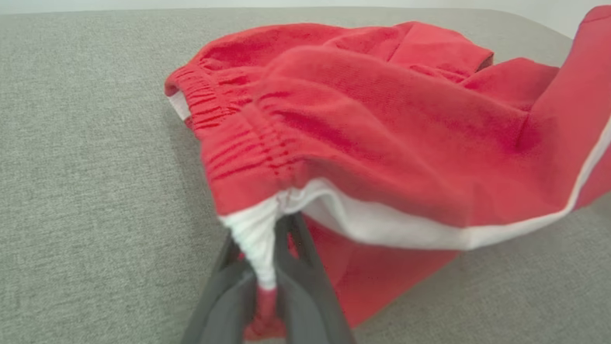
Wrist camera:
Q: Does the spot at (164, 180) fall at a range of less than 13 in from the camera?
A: yes
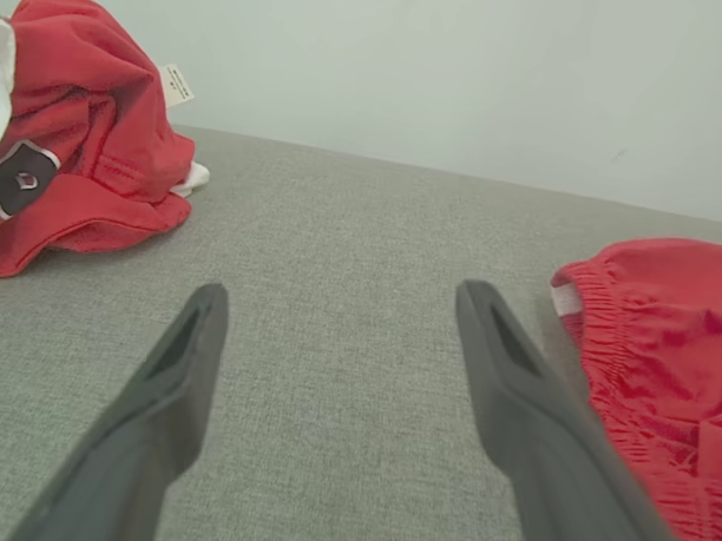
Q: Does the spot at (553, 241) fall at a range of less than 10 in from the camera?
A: no
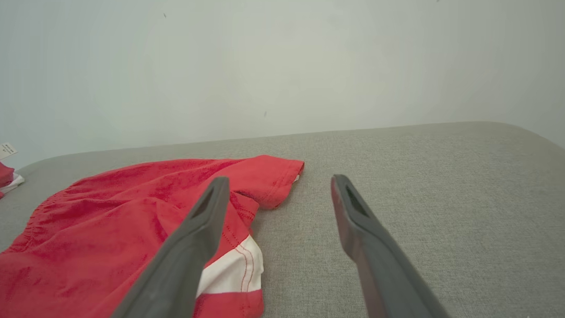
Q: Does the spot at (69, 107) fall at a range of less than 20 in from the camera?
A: no
